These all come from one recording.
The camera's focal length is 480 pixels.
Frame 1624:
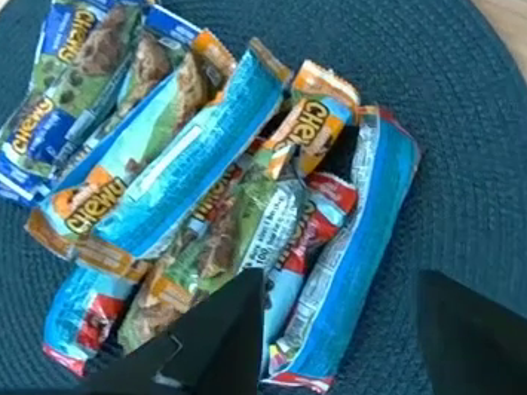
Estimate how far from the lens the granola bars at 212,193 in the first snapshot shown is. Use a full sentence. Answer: The picture puts the granola bars at 212,193 in the first snapshot shown at a depth of 23.5 cm.
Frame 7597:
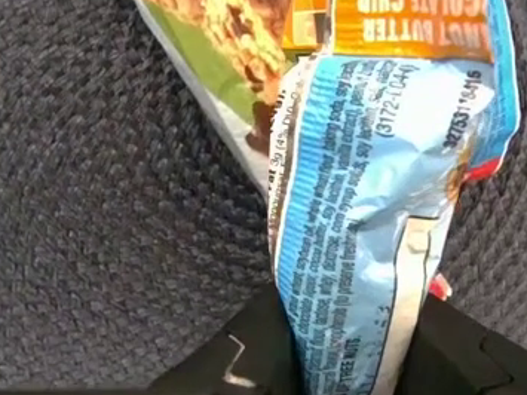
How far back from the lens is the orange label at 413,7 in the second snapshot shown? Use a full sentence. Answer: The picture puts the orange label at 413,7 in the second snapshot shown at a depth of 6.5 cm.
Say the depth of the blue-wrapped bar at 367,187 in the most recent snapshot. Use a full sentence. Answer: The blue-wrapped bar at 367,187 in the most recent snapshot has a depth from the camera of 7.0 cm.
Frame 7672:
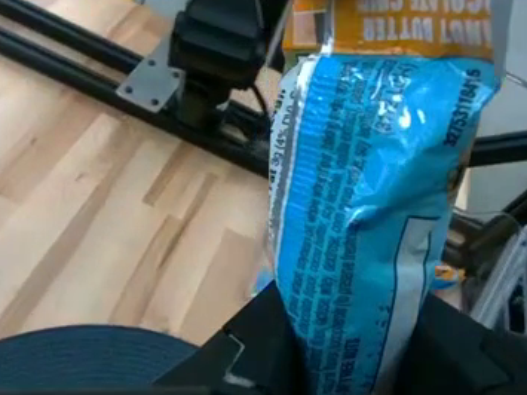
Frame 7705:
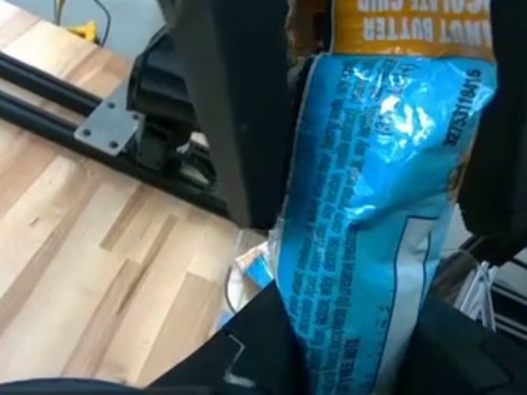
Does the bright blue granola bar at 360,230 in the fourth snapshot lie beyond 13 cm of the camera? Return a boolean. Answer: false
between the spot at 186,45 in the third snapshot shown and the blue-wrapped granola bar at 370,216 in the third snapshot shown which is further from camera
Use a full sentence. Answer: Depth comparison of the spot at 186,45 in the third snapshot shown and the blue-wrapped granola bar at 370,216 in the third snapshot shown: the farther is the spot at 186,45 in the third snapshot shown.
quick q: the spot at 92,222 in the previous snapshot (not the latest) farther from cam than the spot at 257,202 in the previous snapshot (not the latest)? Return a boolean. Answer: false
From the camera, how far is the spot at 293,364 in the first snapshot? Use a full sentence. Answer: From the lens, the spot at 293,364 in the first snapshot is about 19.8 cm away.
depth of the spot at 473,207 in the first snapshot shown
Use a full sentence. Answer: The spot at 473,207 in the first snapshot shown has a depth from the camera of 21.8 cm.
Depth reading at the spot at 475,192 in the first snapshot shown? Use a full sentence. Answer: Looking through the camera, the spot at 475,192 in the first snapshot shown is about 21.9 cm away.
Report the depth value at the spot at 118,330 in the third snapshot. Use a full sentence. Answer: The spot at 118,330 in the third snapshot appears at a camera distance of 40.4 cm.
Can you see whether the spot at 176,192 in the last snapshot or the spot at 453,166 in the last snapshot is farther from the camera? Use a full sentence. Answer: Of the spot at 176,192 in the last snapshot and the spot at 453,166 in the last snapshot, the one with the larger depth is the spot at 176,192 in the last snapshot.
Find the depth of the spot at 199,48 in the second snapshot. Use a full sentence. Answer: From the lens, the spot at 199,48 in the second snapshot is about 9.3 cm away.
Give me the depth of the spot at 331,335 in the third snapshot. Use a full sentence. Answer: The distance between the lens and the spot at 331,335 in the third snapshot is 7.6 cm.
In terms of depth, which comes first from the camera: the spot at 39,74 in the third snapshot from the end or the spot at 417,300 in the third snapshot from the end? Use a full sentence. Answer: In the depth comparison of the spot at 39,74 in the third snapshot from the end and the spot at 417,300 in the third snapshot from the end, the closer one is the spot at 417,300 in the third snapshot from the end.
